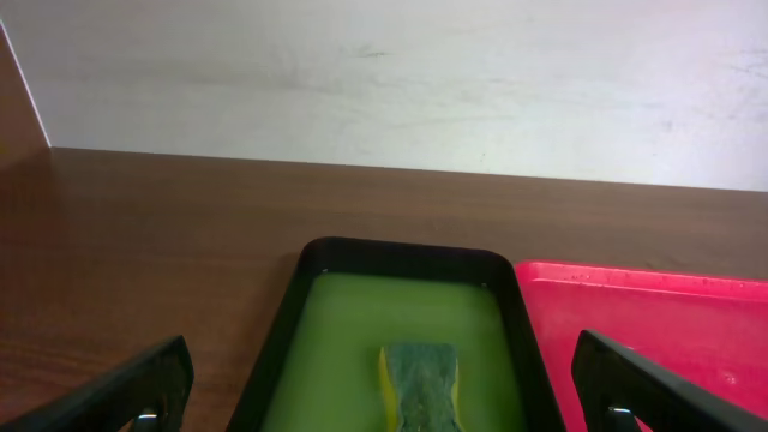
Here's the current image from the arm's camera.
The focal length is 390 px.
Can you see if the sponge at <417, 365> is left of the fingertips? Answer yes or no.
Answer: no
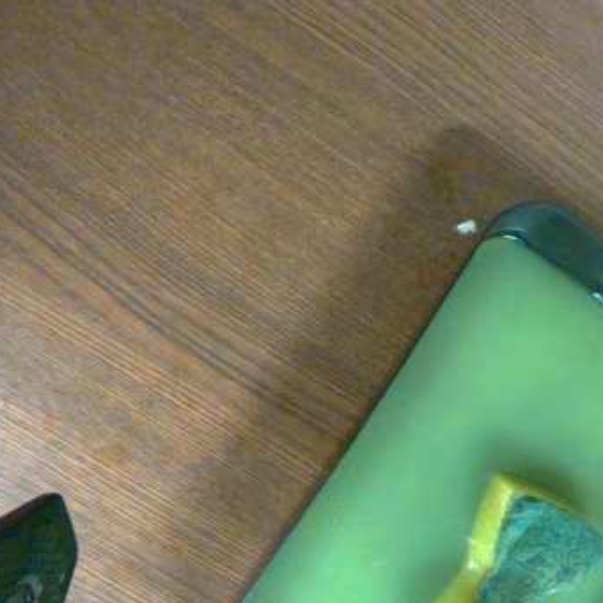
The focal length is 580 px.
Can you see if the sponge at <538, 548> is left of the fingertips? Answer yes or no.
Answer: no
